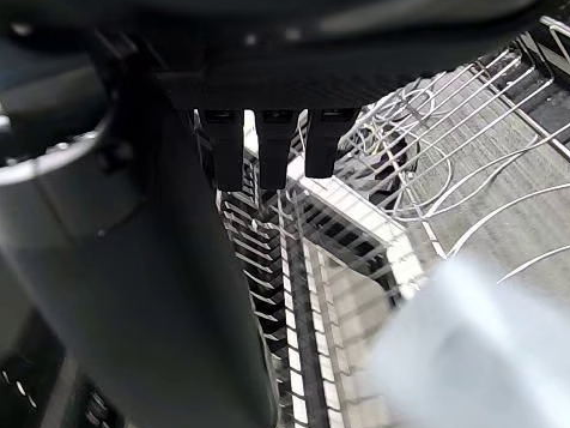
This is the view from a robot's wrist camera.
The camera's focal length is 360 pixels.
### what depth is the point at (189, 112) at
1: 144 millimetres 2: 82 millimetres
2: 82 millimetres

### The cup seen at (499, 377) to the point at (486, 409), how far?
14 millimetres.

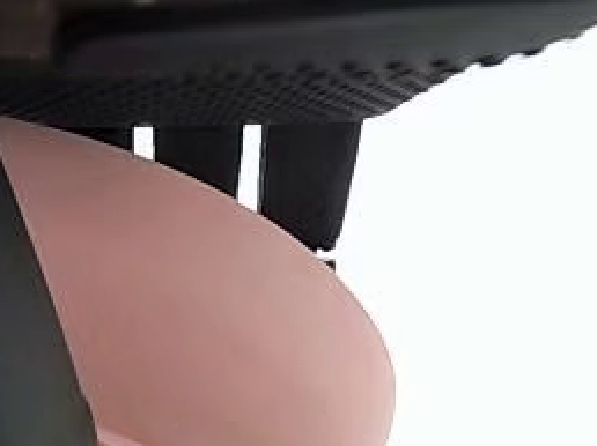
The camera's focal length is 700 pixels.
### what depth is the point at (591, 345) at
1: 237 millimetres 2: 441 millimetres
2: 441 millimetres

### The point at (327, 218) to the point at (343, 322), how far?
1: 31 millimetres 2: 86 millimetres 3: 52 millimetres
1: 31 millimetres

